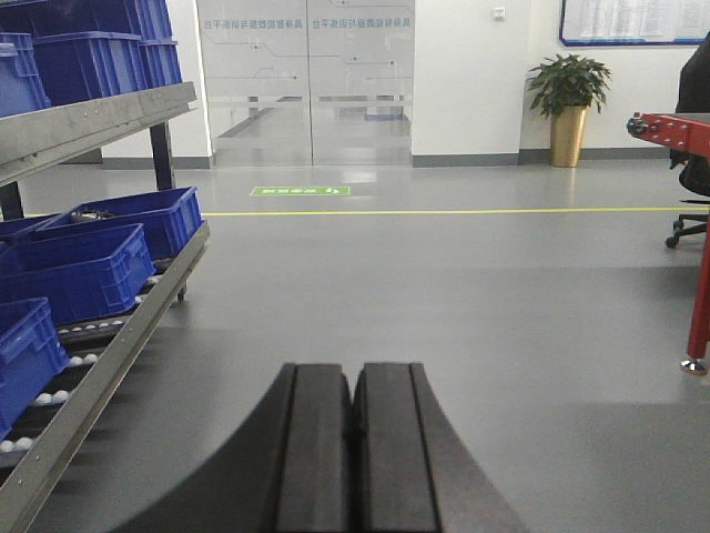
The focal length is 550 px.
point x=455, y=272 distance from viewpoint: 8.5 ft
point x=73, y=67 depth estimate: 4.2 ft
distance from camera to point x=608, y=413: 5.2 ft
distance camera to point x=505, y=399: 5.5 ft
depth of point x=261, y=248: 9.7 ft
